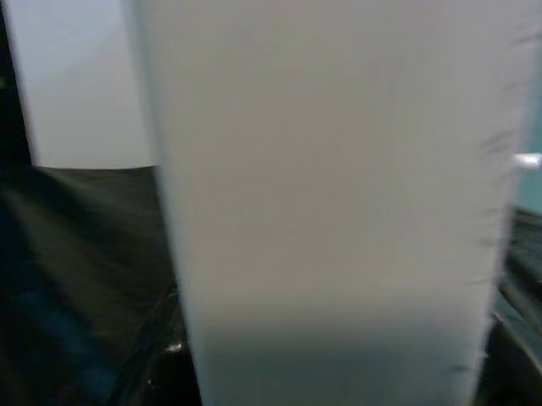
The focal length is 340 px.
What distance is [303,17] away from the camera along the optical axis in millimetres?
49

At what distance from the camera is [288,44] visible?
0.165 feet

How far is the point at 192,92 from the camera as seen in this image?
0.173 feet

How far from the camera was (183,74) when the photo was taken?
0.052 m

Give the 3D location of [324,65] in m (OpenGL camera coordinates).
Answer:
(0.008, 0.020, -0.051)

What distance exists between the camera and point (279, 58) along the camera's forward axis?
0.051 metres

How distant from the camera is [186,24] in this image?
1.93 inches

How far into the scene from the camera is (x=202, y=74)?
0.170ft

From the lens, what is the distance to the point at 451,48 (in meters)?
0.050

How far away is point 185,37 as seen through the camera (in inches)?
1.95
